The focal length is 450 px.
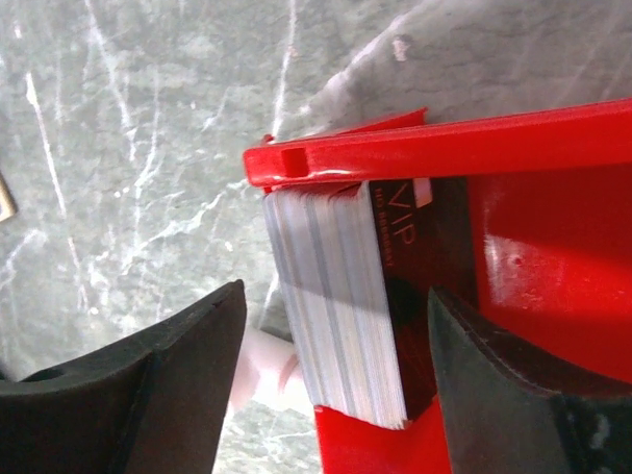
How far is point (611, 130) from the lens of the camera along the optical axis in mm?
71

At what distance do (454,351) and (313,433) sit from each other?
0.193m

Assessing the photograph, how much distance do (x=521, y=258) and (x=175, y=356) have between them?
0.415 ft

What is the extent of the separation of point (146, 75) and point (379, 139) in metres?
0.188

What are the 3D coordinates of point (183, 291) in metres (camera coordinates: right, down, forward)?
(-0.083, 0.034, 0.292)

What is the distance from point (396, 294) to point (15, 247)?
39.4 centimetres

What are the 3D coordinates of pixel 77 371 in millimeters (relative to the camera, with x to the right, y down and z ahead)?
(-41, 23, 80)

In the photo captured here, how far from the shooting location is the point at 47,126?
0.313 metres

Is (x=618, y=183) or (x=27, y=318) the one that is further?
(x=27, y=318)

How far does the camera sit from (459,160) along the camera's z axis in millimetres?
89

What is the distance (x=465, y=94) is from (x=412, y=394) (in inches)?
4.11

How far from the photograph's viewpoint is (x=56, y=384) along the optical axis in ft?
0.226

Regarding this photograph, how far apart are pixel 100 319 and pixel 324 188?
0.302 metres

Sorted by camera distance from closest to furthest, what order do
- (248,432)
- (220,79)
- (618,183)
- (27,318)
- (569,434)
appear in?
(569,434)
(618,183)
(220,79)
(248,432)
(27,318)

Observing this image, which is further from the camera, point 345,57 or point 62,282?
point 62,282

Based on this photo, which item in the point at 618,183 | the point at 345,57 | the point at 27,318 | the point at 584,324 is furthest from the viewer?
the point at 27,318

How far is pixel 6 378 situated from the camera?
1.794 ft

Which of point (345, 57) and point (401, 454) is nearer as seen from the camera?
point (401, 454)

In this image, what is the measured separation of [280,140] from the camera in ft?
0.686

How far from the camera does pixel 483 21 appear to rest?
0.146 m

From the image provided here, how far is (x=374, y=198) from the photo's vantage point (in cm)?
12.3

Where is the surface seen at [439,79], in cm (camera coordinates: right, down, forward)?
(4.5, -5.7, 16.0)

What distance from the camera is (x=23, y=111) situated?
0.324 metres
